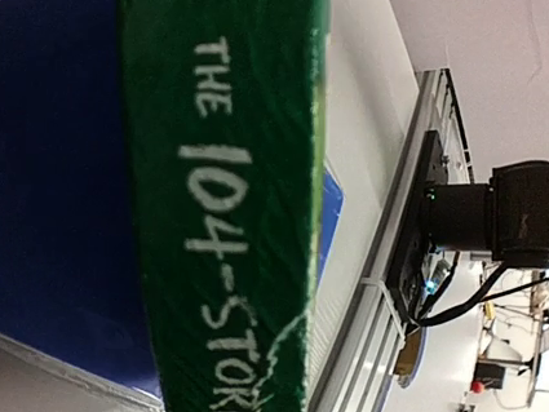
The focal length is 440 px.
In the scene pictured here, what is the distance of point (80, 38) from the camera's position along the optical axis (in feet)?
0.407

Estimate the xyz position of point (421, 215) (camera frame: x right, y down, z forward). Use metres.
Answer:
(0.130, 0.008, 0.375)

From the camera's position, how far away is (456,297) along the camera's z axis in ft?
1.827

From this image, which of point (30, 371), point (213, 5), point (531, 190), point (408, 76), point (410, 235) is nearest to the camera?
point (213, 5)

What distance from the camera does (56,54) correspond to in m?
0.117

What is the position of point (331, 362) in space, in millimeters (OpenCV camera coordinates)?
(39, 104, 281)

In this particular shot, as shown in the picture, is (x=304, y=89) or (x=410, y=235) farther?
(x=410, y=235)

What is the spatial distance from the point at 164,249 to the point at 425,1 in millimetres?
467

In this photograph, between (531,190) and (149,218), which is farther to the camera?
(531,190)

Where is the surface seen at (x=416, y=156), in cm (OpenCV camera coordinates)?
(13.6, -4.7, 40.5)

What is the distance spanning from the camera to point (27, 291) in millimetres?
114

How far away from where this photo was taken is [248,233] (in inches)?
1.88

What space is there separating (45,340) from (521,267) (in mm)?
345

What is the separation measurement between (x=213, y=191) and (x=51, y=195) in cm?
9.5

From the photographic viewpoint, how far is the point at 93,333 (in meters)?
0.133

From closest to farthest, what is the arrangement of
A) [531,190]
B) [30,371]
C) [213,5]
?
1. [213,5]
2. [30,371]
3. [531,190]

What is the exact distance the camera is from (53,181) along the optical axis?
0.119m

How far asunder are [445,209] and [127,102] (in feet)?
1.192

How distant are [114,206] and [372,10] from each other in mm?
317

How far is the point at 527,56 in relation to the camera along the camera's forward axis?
1.367 ft

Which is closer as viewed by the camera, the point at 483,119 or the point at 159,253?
the point at 159,253

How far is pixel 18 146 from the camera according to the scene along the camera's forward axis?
0.110 m

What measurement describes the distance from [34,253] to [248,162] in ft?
0.325
